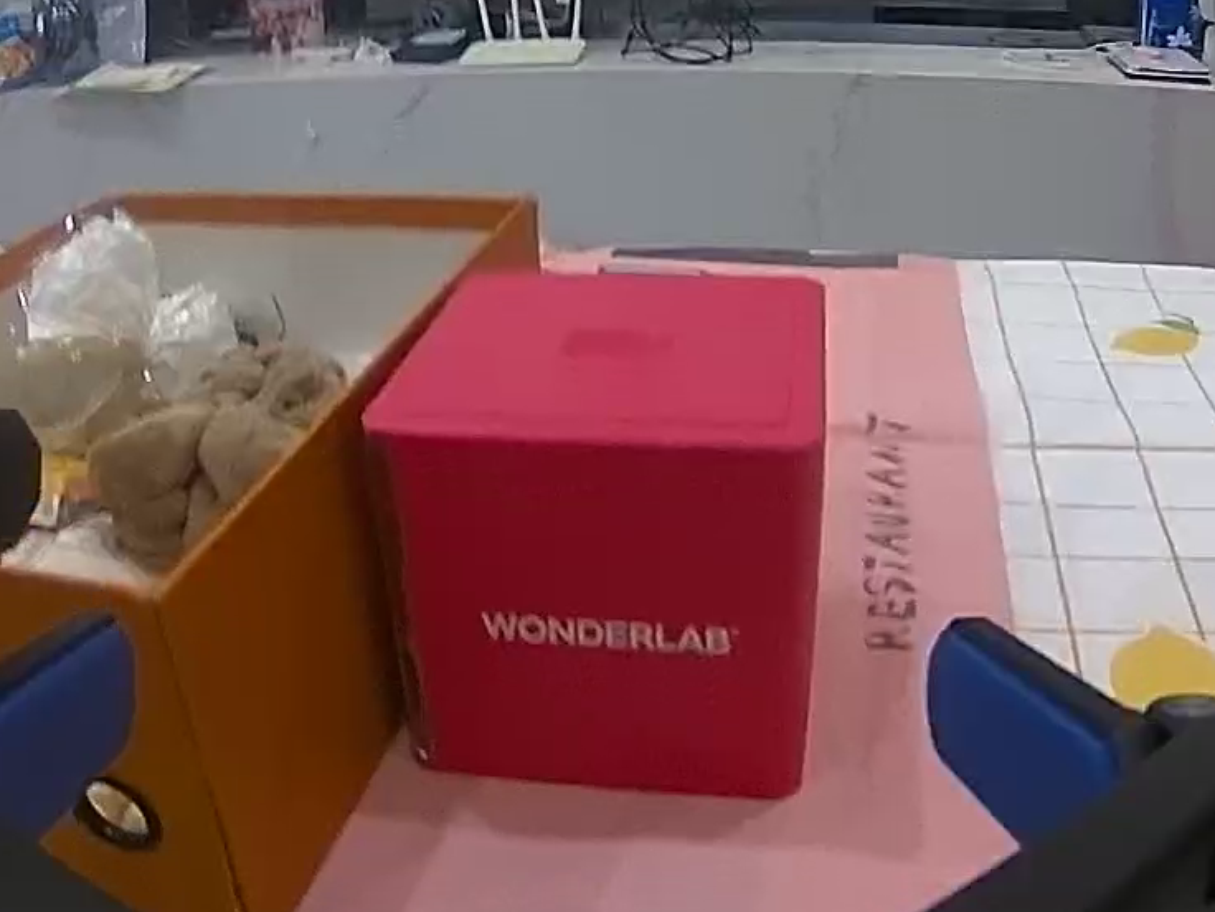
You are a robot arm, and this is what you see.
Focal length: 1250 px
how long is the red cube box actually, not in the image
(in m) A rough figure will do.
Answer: Approx. 0.15 metres.
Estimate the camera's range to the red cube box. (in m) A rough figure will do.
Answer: Approx. 0.29 metres.
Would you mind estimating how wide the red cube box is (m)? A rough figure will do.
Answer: Approx. 0.11 metres.
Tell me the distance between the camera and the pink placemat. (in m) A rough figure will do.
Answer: Approx. 0.32 metres.
